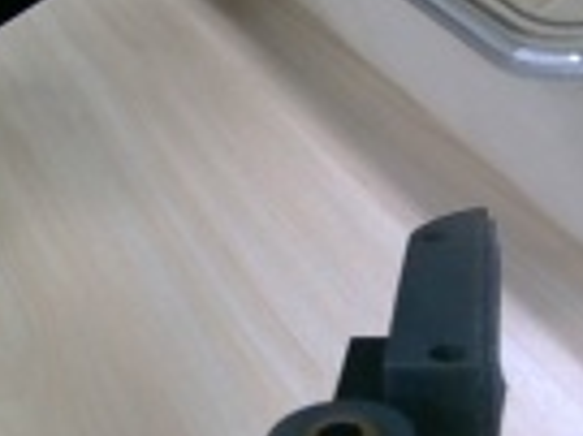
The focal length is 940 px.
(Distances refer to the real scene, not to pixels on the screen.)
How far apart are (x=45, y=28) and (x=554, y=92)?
11.95 inches

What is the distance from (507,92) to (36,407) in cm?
17.0

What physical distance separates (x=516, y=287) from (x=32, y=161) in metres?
0.206

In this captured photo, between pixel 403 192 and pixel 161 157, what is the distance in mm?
99

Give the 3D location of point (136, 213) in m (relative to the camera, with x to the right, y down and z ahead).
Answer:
(-0.050, -0.001, 0.333)

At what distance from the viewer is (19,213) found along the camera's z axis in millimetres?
360

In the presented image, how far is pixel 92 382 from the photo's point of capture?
291 millimetres

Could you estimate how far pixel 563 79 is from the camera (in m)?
0.183

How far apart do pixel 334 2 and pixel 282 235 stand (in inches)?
3.07

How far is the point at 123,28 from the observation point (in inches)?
16.39

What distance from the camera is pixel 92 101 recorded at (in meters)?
0.390

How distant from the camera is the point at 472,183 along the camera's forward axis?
27.7 centimetres

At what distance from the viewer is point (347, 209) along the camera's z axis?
293 mm

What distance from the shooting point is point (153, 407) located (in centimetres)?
27.5

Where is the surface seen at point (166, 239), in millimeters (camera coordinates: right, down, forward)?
(-38, 7, 319)

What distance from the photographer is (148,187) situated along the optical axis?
13.35 inches

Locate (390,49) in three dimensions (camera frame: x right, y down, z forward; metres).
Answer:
(0.031, -0.051, 0.285)

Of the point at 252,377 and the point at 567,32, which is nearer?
the point at 567,32

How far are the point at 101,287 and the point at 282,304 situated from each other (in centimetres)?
6.8
